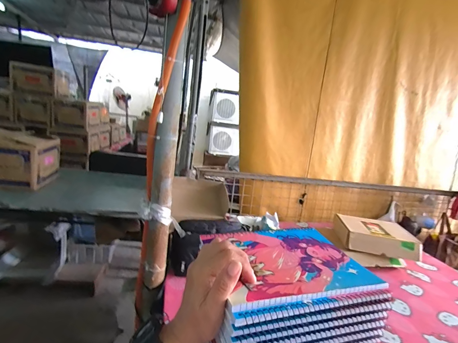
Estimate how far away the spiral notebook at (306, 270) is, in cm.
34.4
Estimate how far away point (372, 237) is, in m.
1.062
